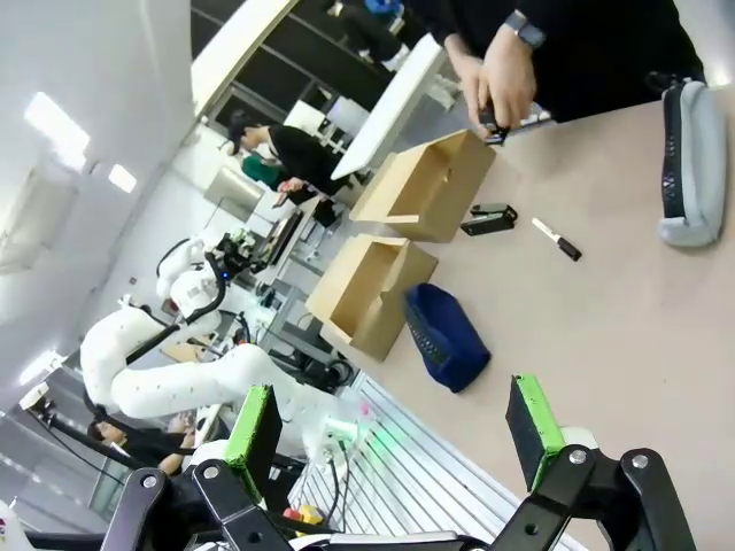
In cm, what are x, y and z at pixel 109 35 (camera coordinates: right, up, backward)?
(-157.5, 153.2, -189.7)

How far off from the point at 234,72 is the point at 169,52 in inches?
97.50

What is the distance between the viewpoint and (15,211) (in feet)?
6.443

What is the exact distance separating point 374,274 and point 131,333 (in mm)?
619

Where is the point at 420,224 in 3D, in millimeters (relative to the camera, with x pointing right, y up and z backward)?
(107, 121, -824)

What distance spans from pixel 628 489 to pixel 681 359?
358 millimetres

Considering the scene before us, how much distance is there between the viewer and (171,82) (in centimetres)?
355.5

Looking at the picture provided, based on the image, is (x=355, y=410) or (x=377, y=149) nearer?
(x=355, y=410)

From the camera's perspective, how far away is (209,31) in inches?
192.79

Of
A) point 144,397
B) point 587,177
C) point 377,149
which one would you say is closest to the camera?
point 587,177

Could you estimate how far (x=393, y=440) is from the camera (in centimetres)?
91.3

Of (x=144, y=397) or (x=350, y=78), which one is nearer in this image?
(x=144, y=397)

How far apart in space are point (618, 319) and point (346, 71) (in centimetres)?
608.5

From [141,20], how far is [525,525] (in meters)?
3.176

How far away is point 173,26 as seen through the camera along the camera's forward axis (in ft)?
8.829

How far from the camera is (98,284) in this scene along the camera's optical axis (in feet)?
16.215

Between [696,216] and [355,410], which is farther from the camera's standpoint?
[355,410]

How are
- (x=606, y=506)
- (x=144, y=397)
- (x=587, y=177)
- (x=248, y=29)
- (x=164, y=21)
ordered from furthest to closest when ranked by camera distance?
(x=248, y=29) → (x=164, y=21) → (x=144, y=397) → (x=587, y=177) → (x=606, y=506)

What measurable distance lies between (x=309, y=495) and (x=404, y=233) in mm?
767

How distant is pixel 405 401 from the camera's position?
2.325 ft

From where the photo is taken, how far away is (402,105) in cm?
200.9

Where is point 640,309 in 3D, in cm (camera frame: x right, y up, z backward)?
(30.8, -2.7, -40.4)

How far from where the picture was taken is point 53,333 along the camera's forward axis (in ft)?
12.579
